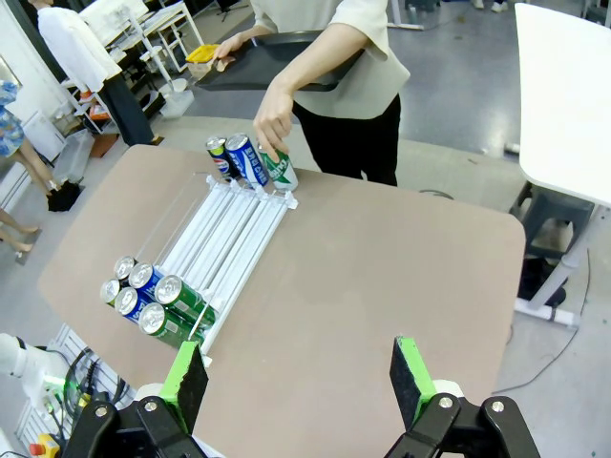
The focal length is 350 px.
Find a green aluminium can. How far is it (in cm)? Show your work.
Location: (281, 171)
Opposite edges: (268, 171), (291, 160)
Size in the image = √((291 − 268)² + (171 − 160)²) = 25 px
Physical size ≈ 5.3 cm
Distance = focal length × physical size ÷ size in the image = 350 × 5.3 ÷ 25 = 74.2 cm
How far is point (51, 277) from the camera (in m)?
0.848
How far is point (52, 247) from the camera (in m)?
2.365
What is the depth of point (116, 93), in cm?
212.2
